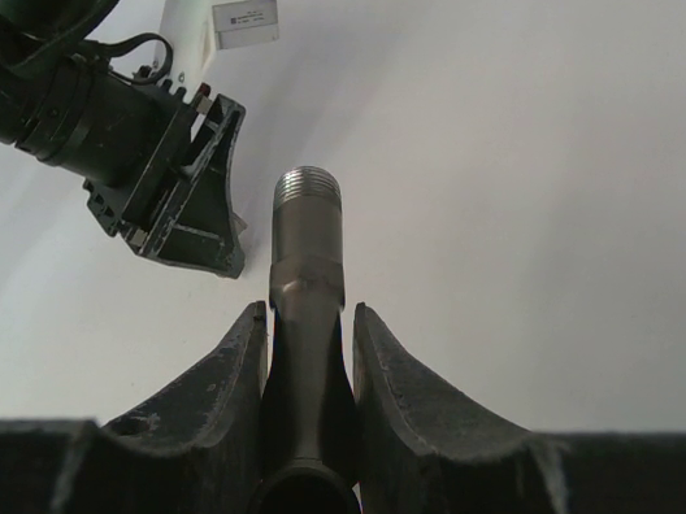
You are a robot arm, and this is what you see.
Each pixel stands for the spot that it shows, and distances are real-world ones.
the point at x=77, y=200 distance from the point at x=231, y=217: 0.223 metres.
camera range gap the point at x=231, y=217 over the point at x=406, y=401: 0.259 metres.
range to the point at x=77, y=200: 0.488 metres.
range to the point at x=646, y=131: 0.320 metres.
the point at x=126, y=395 z-depth: 0.370 metres.
the point at x=446, y=414 to the point at x=37, y=414 dist: 0.400 metres.
depth reading for the point at x=37, y=414: 0.391 metres.
the point at x=446, y=414 depth: 0.080 metres.
